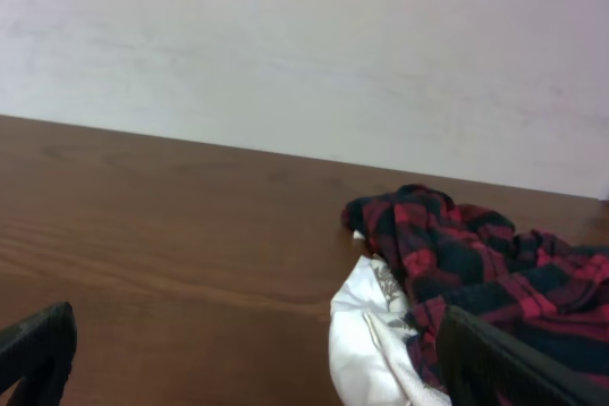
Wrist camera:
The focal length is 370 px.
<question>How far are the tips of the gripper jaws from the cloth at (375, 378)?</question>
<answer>8.0 in</answer>
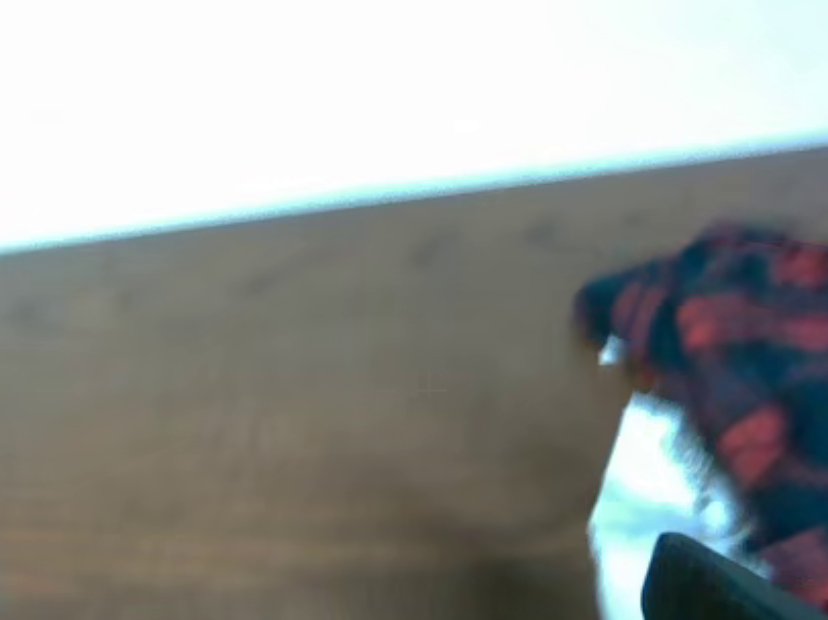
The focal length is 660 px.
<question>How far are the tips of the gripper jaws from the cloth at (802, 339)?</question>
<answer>12.7 in</answer>
